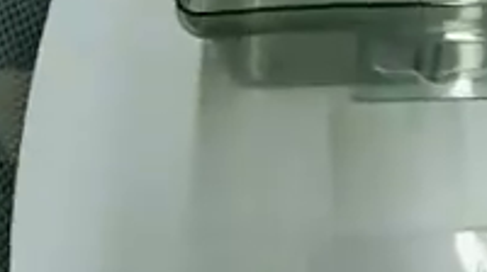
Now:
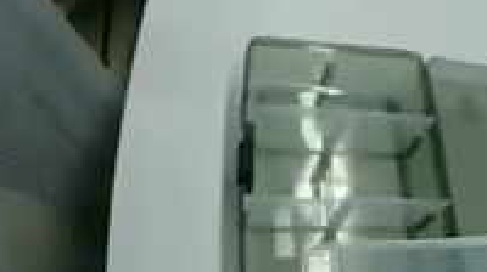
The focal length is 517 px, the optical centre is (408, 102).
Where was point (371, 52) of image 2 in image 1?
out of view
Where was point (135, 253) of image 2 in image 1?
[77, 23]
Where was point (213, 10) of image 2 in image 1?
out of view
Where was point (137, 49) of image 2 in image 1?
out of view
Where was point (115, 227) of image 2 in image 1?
out of view
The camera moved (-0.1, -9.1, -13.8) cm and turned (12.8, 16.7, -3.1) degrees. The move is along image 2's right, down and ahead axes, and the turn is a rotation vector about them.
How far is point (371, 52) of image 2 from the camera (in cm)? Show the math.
In image 1: out of view, so can't triangulate
Depth by eye ≈ 33.1 cm
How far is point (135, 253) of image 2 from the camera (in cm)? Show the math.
In image 1: (77, 23)
Lens distortion: too large to triangulate
Depth by eye ≈ 25.6 cm
